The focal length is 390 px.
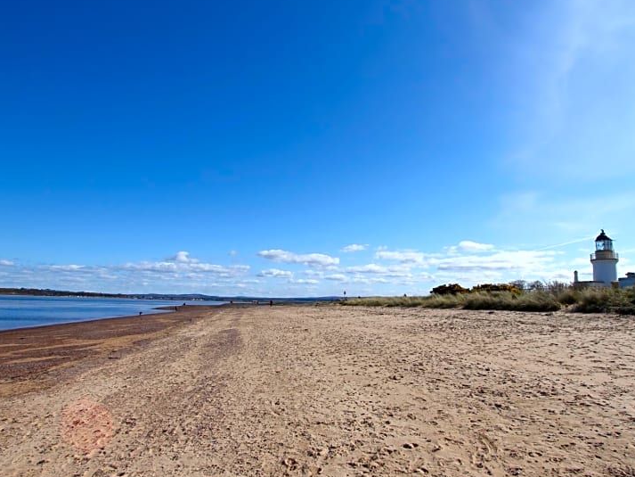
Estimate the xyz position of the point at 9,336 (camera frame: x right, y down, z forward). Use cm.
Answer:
(-1609, 520, 2080)

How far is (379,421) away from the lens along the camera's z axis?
5129 millimetres

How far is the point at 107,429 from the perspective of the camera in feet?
18.2

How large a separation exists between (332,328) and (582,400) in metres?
12.9

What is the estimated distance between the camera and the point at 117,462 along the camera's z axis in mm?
4432

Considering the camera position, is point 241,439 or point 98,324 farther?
point 98,324

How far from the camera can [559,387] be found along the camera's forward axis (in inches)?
230

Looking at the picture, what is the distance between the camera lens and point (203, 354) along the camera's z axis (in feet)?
40.3

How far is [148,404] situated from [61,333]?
1936 cm

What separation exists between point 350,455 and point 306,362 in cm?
540

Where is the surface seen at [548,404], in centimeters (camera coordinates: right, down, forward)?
(317, 229, 515)

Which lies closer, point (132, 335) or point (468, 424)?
point (468, 424)

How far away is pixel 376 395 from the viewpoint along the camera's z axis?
6.29 metres

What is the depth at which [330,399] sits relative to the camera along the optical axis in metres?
6.25

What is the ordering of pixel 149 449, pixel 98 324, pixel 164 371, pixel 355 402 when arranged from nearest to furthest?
1. pixel 149 449
2. pixel 355 402
3. pixel 164 371
4. pixel 98 324

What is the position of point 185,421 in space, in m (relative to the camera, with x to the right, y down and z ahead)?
(-1.92, 2.69, 5.67)

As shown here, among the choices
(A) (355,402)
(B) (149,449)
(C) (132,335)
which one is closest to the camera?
(B) (149,449)

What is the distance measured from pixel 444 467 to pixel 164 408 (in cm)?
464

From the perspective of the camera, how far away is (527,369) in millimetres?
7099

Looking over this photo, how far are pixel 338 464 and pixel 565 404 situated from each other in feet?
10.9

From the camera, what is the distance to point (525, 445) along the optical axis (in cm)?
402

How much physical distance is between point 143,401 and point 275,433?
126 inches

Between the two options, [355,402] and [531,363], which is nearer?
[355,402]
